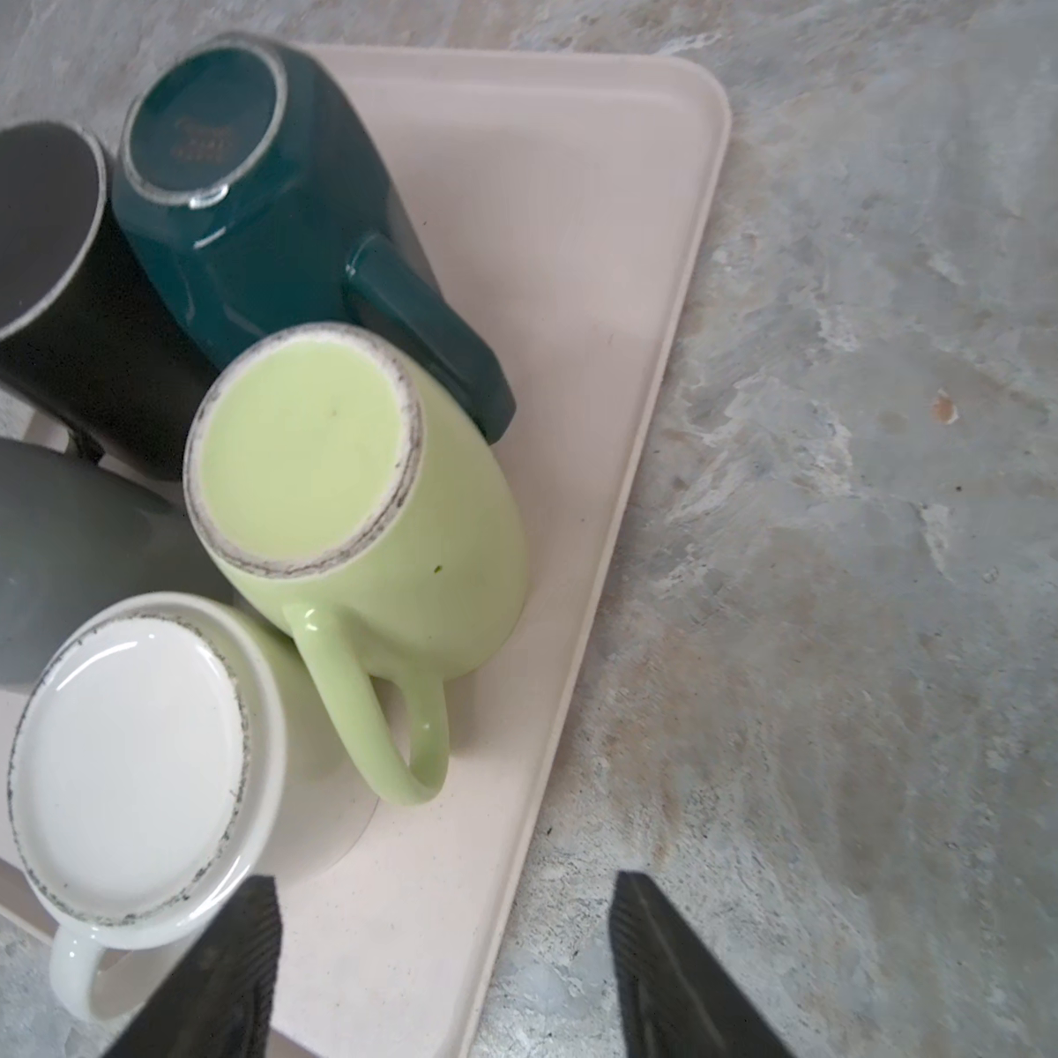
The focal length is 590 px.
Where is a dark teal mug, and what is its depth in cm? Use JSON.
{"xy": [257, 204], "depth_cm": 15.5}
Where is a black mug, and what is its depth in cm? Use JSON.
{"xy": [27, 295], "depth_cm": 17.9}
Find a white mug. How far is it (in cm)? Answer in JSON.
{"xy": [186, 780], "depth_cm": 14.7}
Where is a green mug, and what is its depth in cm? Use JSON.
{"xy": [351, 504], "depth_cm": 13.2}
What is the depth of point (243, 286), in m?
0.17
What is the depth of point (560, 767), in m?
0.21
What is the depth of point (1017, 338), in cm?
20.5
